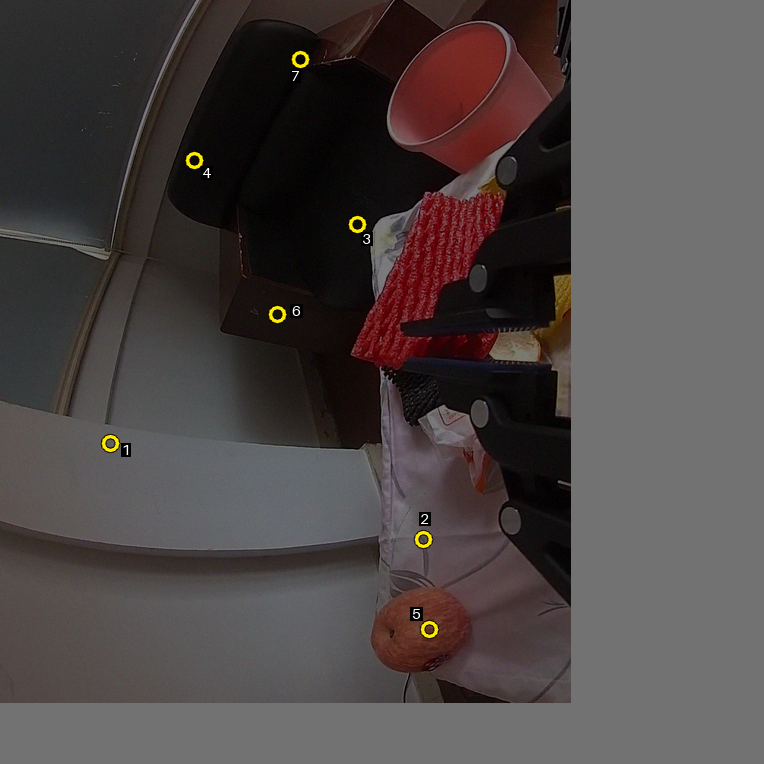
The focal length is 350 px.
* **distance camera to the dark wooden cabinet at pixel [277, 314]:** 884 mm.
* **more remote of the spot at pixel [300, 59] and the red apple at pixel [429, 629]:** The spot at pixel [300, 59].
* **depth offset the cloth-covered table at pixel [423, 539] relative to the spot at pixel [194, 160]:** -810 mm.
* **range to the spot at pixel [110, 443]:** 680 mm.
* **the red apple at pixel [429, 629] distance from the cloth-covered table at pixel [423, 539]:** 100 mm.
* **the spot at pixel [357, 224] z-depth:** 735 mm.
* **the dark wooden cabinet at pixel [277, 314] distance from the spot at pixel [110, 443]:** 513 mm.
